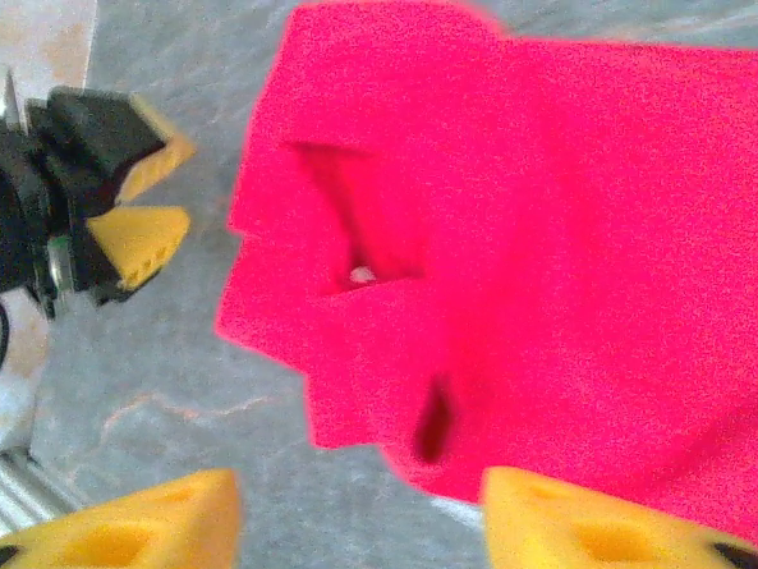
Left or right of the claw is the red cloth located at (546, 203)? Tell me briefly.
From the hand's current position, the red cloth located at (546, 203) is to the right.
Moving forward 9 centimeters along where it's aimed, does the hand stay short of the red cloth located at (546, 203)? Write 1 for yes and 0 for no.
1
